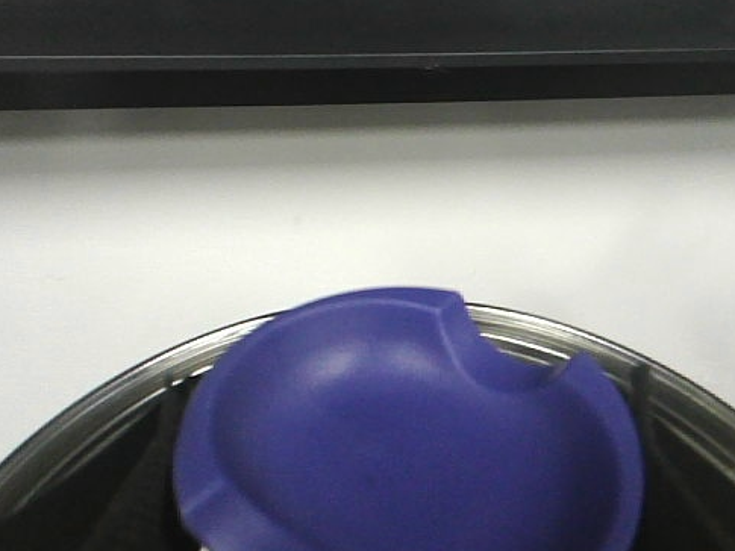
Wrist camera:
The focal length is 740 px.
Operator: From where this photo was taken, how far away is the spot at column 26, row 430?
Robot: 44.6 cm.
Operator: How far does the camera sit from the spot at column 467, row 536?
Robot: 9.6 cm.
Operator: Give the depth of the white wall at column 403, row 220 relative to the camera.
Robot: 42.5 cm.
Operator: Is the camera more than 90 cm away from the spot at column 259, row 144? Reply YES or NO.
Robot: NO.
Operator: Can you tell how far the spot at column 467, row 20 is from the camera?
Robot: 33.3 cm.
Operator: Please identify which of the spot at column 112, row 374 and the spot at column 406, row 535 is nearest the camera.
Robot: The spot at column 406, row 535.
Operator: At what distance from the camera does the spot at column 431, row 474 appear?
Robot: 10.4 cm.
